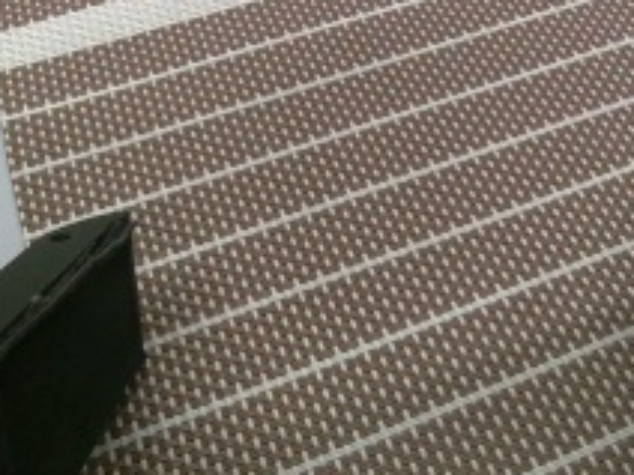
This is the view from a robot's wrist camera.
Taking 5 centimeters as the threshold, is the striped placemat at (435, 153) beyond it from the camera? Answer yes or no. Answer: Yes.
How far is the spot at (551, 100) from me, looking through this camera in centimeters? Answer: Looks like 12.0 centimeters.
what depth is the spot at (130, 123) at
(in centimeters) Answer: It's roughly 12.3 centimeters from the lens.
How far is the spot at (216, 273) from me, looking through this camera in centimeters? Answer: Somewhere near 10.8 centimeters.
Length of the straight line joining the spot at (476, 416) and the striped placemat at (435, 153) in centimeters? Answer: Approximately 4.6 centimeters.
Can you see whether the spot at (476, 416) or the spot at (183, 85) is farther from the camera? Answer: That's the spot at (183, 85).
